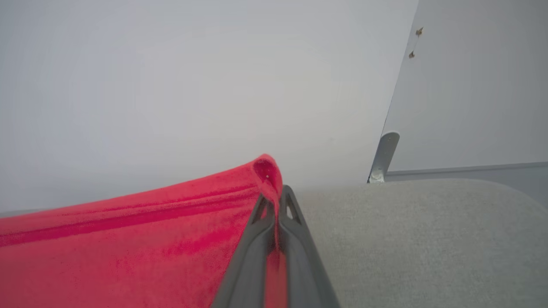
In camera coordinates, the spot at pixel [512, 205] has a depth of twenty-four centimetres.
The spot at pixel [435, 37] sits thirty-six centimetres from the camera.
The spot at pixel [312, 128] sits forty-two centimetres from the camera.
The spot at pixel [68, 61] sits thirty-three centimetres from the camera.
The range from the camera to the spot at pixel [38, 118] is thirty-nine centimetres.
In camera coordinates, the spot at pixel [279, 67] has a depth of thirty-four centimetres.
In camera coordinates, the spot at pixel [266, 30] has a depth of thirty-one centimetres.
